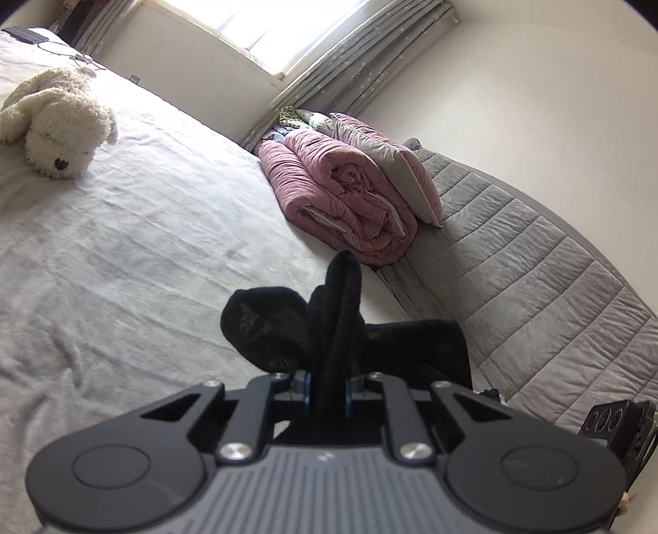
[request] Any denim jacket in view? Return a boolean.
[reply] false
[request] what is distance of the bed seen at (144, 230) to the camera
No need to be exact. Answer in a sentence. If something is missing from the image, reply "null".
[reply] It's roughly 36 cm from the lens.
